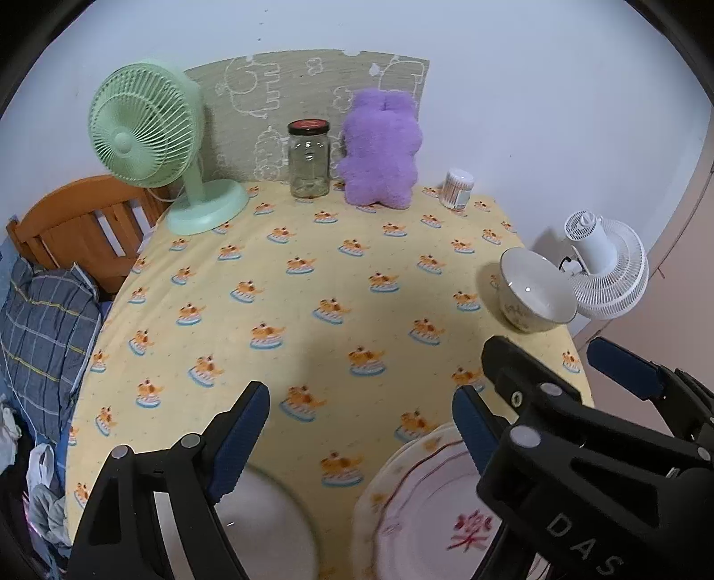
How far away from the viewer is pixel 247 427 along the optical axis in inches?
3.55

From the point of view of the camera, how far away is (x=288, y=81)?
0.35 meters

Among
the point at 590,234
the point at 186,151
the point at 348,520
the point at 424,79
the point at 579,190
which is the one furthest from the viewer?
the point at 579,190

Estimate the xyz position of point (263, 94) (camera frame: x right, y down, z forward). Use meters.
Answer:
(-0.177, -0.401, 0.367)

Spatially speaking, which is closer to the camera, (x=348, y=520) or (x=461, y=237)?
(x=348, y=520)

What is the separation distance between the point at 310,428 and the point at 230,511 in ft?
0.39

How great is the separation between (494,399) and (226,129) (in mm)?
637

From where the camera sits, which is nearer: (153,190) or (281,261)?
(281,261)

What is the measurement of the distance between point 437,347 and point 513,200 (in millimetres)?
505

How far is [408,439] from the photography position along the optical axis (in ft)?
0.80

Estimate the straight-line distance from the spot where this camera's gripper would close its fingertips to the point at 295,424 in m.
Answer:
0.15

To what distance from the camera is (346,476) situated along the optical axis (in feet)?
0.72

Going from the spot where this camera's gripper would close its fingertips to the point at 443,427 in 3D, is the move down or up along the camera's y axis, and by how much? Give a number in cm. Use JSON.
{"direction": "down", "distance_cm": 6.7}

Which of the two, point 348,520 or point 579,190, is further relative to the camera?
point 579,190

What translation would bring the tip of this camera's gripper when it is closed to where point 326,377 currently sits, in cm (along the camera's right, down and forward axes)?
(-3.4, 3.4, 14.6)

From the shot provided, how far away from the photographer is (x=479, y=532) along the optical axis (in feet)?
0.54

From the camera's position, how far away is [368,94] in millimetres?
369

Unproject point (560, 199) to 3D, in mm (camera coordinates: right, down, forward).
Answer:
(542, -302, 549)

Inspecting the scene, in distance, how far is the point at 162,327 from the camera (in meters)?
0.29

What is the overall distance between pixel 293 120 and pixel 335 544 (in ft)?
2.06

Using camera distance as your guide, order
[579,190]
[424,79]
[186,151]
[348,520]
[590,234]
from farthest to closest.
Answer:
[579,190] > [590,234] > [424,79] > [186,151] > [348,520]

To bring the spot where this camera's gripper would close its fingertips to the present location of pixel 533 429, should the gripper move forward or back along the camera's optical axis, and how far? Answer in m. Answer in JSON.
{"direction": "back", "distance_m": 0.081}

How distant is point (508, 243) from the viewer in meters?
0.45

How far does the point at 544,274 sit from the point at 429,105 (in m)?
0.37

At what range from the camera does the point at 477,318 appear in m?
0.34

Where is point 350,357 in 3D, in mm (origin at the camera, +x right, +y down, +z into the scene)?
(-10, 49, 293)

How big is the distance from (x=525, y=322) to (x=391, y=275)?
0.19m
